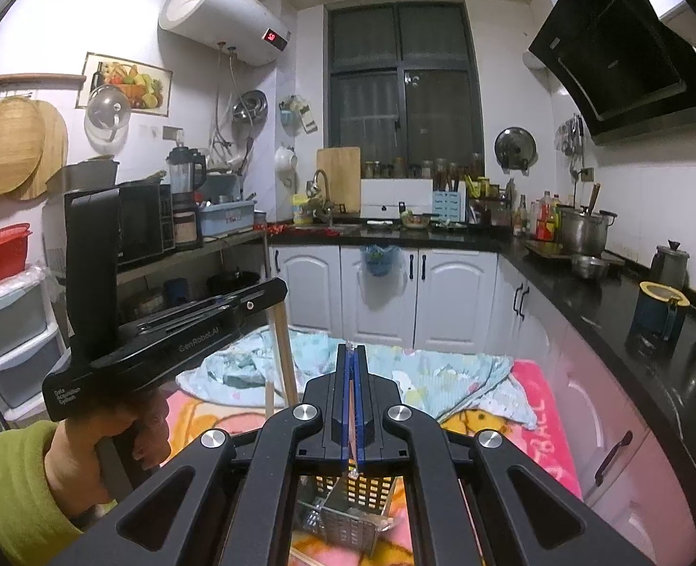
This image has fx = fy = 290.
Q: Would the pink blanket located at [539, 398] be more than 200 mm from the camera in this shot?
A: yes
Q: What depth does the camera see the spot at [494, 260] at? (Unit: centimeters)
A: The depth is 132.0 cm.
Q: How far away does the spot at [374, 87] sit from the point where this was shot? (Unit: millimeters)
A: That's 1866 mm.
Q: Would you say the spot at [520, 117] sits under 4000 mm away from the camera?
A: yes
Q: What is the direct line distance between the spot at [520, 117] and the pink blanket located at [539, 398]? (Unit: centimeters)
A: I get 183.9 cm.
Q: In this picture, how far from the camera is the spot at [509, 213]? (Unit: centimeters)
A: About 159.0 cm.
